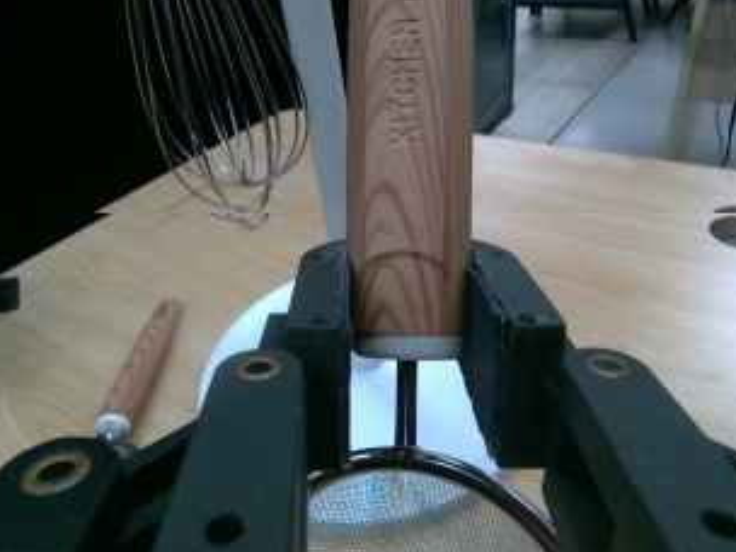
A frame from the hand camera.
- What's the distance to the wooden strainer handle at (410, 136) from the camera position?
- about 97 millimeters
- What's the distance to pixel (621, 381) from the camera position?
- about 71 millimeters
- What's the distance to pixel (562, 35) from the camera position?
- about 3039 millimeters
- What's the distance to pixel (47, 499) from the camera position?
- about 54 millimeters
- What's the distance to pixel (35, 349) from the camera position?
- about 397 millimeters
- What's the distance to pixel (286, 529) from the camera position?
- about 49 millimeters
